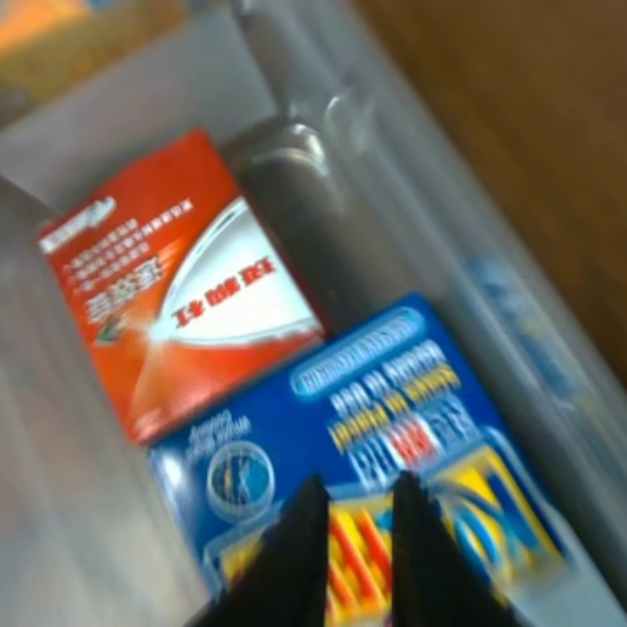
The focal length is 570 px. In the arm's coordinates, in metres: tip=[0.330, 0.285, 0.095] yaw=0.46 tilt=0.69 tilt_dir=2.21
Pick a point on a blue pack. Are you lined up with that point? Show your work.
Blue pack: at (373, 410)
Where the gripper would land, going straight down: (403, 486)
Offset right in the picture ≈ -0.006 m
Offset up in the picture ≈ 0.023 m
Picture right, in the arm's axes = (cos(yaw), sin(yaw)) = (cos(0.46), sin(0.46)) = (0.896, 0.444)
Picture up, in the arm's axes = (-sin(yaw), cos(yaw)) = (-0.444, 0.896)
Move = offset right · picture right + offset up · picture up = -0.006 · (0.896, 0.444) + 0.023 · (-0.444, 0.896) = (-0.016, 0.018) m
Goal = tip + move = (0.330, 0.285) + (-0.016, 0.018) = (0.314, 0.303) m
Distance to move = √((-0.016)² + 0.018²) = 0.024 m
Lined up (within 0.02 m)? 0.024 ≥ 0.02, so no
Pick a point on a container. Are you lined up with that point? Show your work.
Container: at (33, 530)
Where the gripper would land, going straight down: (403, 486)
Offset right in the picture ≈ -0.140 m
Offset up in the picture ≈ -0.019 m
Picture right, in the arm's axes = (cos(yaw), sin(yaw)) = (cos(0.46), sin(0.46)) = (0.896, 0.444)
Picture up, in the arm's axes = (-sin(yaw), cos(yaw)) = (-0.444, 0.896)
Move = offset right · picture right + offset up · picture up = -0.140 · (0.896, 0.444) + (-0.019) · (-0.444, 0.896) = (-0.117, -0.079) m
Goal = tip + move = (0.330, 0.285) + (-0.117, -0.079) = (0.213, 0.206) m
Distance to move = √((-0.117)² + (-0.079)²) = 0.141 m
Lined up (within 0.02 m)? 0.141 ≥ 0.02, so no
